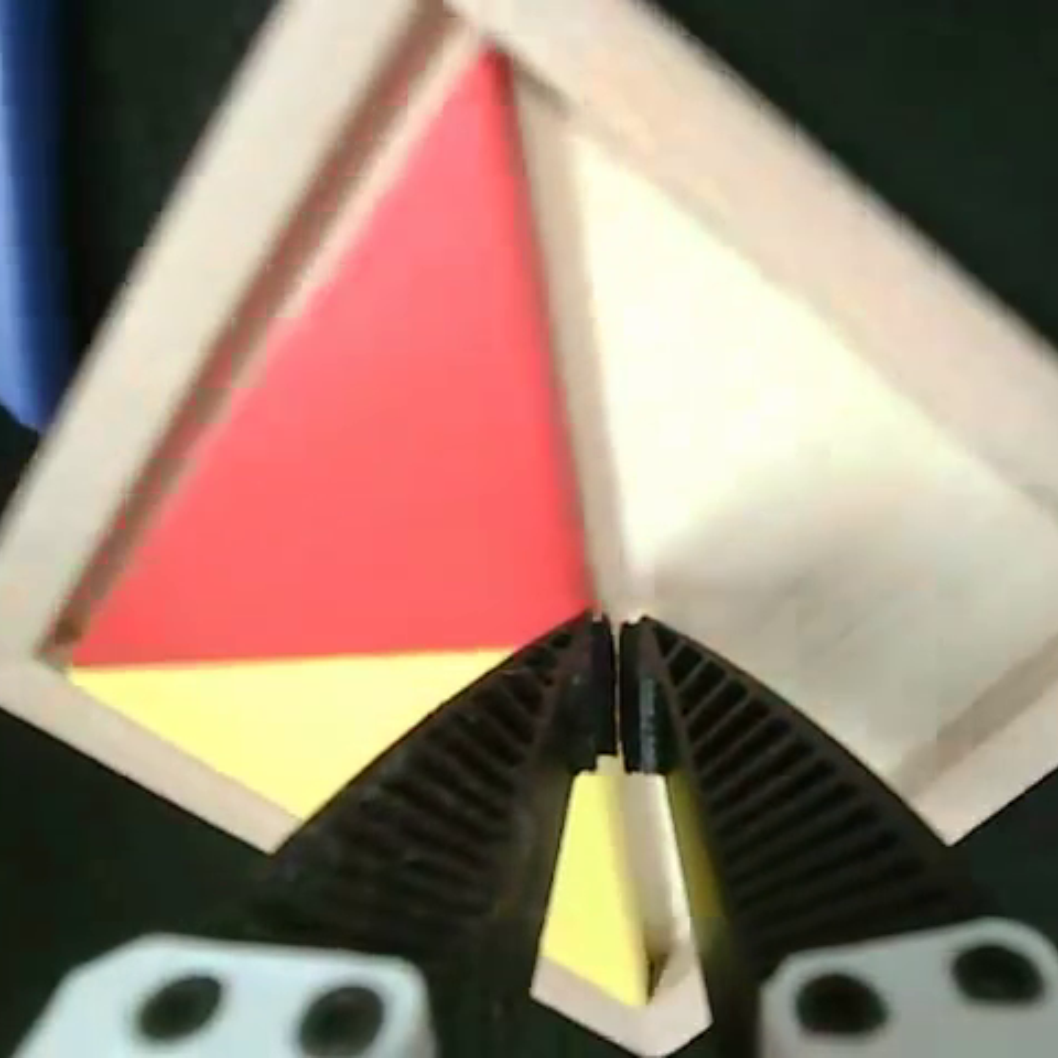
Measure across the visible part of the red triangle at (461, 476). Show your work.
Real size: about 4.4 cm
Opposite edges: (267, 352), (581, 553)
Size in pixels = sqrt((581 - 267)^2 + (553 - 352)^2) = 373 px
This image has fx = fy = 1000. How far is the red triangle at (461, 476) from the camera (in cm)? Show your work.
Depth = focal length * real size / size in pixels = 1000 * 4.4 / 373 = 11.8 cm
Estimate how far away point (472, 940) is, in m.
0.08
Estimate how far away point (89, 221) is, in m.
0.11
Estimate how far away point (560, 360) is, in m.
0.12
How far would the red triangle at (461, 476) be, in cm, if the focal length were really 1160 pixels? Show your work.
Depth = focal length * real size / size in pixels = 1160 * 4.4 / 373 = 13.7 cm
